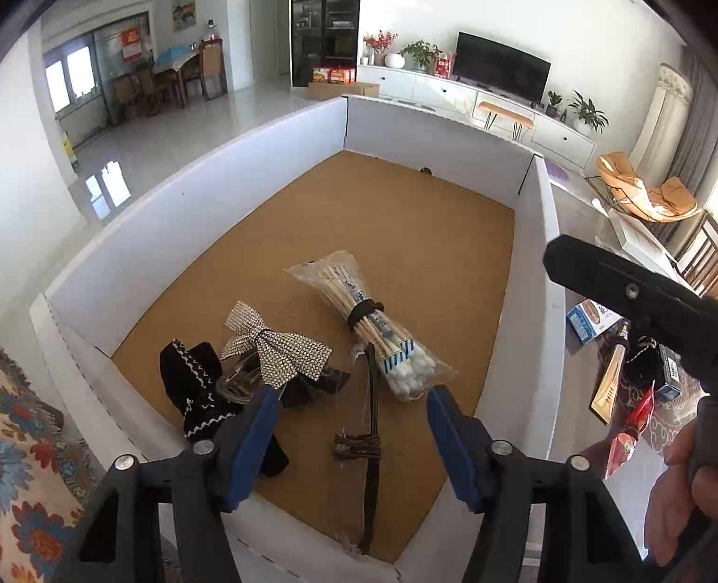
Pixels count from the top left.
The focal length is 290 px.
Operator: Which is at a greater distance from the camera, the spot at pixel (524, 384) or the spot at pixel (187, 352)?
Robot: The spot at pixel (187, 352)
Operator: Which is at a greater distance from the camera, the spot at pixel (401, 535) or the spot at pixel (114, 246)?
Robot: The spot at pixel (114, 246)
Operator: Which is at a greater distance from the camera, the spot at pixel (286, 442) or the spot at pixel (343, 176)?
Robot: The spot at pixel (343, 176)
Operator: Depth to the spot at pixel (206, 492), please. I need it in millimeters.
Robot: About 50 millimetres
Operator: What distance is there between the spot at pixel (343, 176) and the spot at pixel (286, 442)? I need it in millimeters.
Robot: About 332 millimetres
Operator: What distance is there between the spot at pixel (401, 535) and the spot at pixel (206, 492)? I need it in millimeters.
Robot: About 146 millimetres
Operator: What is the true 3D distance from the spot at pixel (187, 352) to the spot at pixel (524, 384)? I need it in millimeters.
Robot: About 192 millimetres
